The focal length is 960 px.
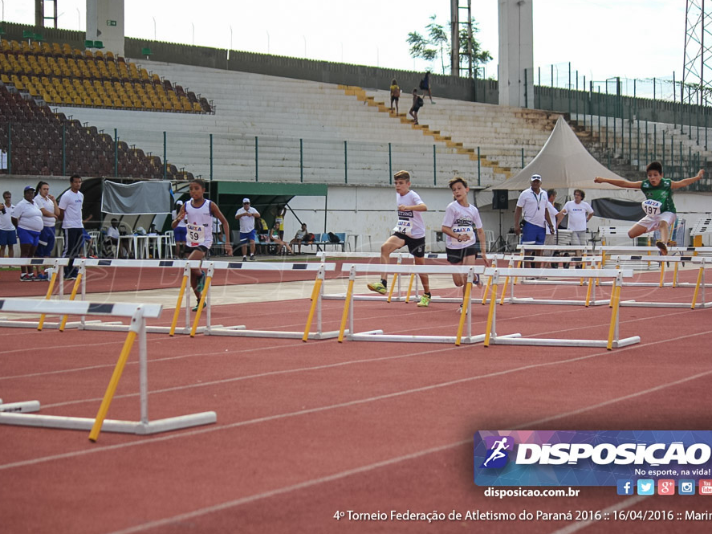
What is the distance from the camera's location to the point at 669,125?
4850 centimetres

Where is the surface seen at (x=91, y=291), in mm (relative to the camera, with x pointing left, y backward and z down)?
(4829, -17420, 439)

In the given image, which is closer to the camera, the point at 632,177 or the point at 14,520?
the point at 14,520

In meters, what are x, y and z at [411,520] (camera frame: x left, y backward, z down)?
(-0.23, -4.00, 1.06)

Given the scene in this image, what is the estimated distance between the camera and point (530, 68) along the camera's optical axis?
48.1 metres

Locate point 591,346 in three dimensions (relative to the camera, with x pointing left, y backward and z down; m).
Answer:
(-2.34, -9.55, 0.79)

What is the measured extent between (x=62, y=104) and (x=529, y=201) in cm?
2234

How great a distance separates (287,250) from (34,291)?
15.1 m

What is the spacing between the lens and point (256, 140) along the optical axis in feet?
110

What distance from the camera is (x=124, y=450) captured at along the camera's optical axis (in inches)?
204

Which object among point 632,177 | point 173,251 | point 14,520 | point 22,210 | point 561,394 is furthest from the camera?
point 632,177

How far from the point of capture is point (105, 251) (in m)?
26.1

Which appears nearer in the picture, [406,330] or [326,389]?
[326,389]

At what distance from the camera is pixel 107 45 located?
42.6 m

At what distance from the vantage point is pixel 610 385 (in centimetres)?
720

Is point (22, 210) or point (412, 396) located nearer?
point (412, 396)

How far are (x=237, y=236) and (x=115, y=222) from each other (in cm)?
499

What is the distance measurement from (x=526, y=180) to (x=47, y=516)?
2698cm

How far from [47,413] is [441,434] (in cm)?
260

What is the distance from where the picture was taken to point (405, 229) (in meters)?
14.0

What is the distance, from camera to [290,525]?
391 cm

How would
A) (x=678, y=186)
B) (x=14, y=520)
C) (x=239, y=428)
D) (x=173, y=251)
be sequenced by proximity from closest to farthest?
(x=14, y=520) < (x=239, y=428) < (x=678, y=186) < (x=173, y=251)

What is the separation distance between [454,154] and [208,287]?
29.8 metres
